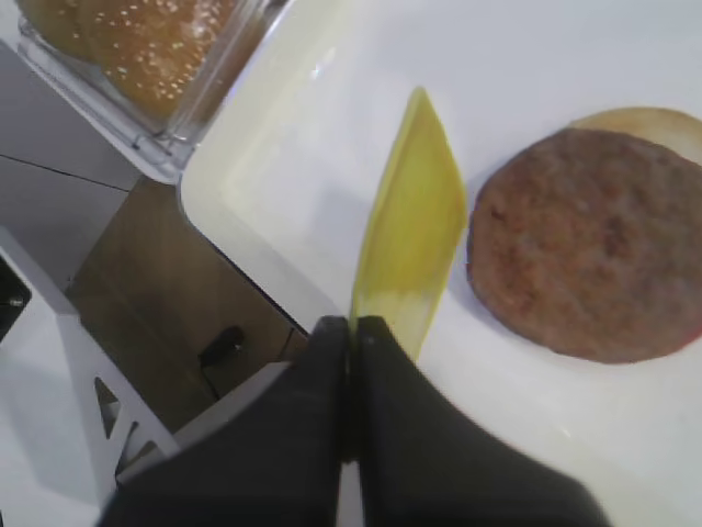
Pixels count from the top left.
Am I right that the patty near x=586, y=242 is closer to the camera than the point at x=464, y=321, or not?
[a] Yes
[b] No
a

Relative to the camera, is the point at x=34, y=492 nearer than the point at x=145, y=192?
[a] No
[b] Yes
b

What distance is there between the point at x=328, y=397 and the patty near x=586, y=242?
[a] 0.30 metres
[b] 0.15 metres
b

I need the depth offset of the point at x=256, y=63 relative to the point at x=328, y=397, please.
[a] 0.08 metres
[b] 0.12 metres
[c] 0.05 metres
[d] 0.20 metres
d

